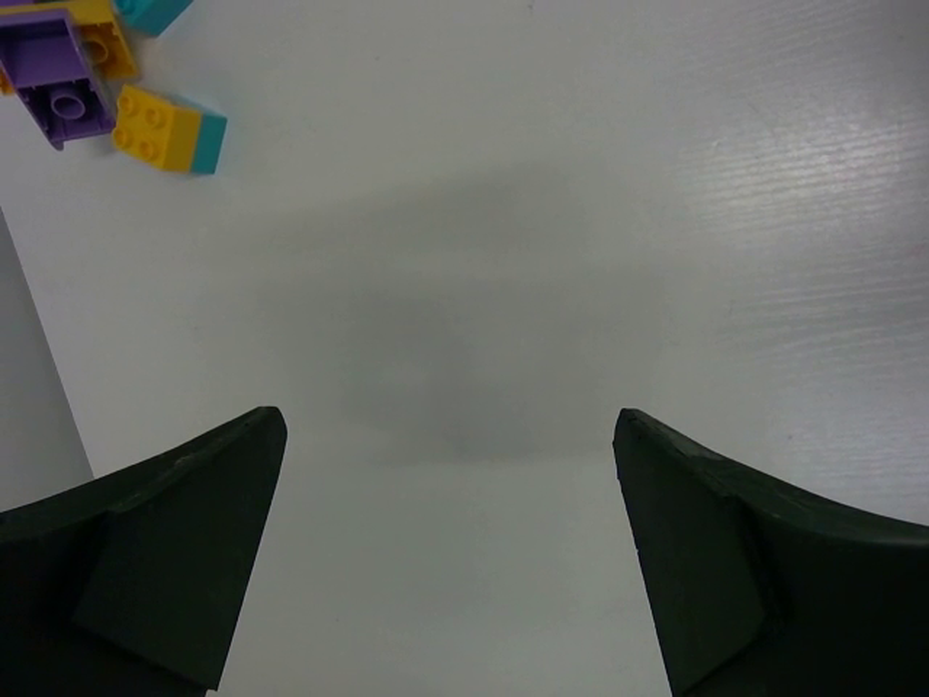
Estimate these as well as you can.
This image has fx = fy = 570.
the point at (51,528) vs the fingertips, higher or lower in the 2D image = lower
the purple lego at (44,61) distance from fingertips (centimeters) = 25.6
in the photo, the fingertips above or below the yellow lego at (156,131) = below
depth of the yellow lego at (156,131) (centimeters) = 27.2
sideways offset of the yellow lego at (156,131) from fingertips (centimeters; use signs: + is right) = -14.6
